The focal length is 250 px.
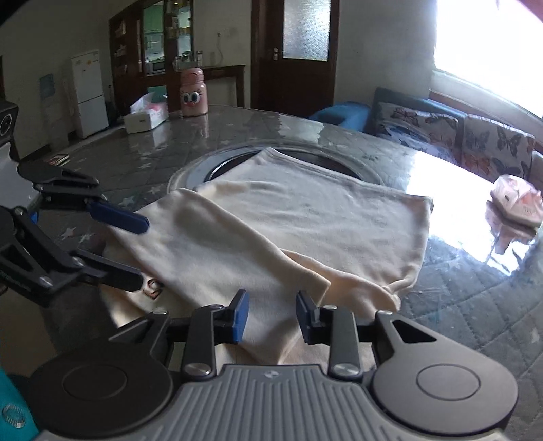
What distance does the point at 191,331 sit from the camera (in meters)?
0.076

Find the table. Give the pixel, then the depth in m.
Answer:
(475, 299), 0.188 m

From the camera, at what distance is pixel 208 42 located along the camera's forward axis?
208.6 cm

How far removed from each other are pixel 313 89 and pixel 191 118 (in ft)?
6.069

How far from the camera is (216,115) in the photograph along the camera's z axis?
2.207 feet

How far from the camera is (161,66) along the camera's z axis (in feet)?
10.849

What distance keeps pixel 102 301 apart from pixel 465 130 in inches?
77.65

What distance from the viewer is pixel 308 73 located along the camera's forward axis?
6.584 feet

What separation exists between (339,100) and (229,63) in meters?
1.235

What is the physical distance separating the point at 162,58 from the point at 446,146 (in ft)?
14.323

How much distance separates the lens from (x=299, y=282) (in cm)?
18.1

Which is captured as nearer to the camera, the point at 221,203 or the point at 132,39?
the point at 221,203

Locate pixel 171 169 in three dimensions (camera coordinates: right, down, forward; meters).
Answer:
(-0.165, -0.109, 0.384)

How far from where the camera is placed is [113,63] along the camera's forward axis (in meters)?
2.929

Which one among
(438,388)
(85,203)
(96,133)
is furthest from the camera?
(96,133)

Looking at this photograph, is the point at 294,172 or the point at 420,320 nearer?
the point at 420,320

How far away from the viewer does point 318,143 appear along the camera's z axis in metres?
0.486

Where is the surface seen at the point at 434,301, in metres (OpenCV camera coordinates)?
(0.150, 0.061, 0.191)
